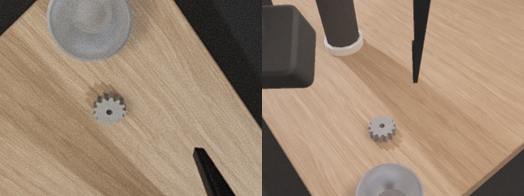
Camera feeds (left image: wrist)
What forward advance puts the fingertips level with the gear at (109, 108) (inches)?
9.4 inches

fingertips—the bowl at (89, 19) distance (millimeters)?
252 millimeters

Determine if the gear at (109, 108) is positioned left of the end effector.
no

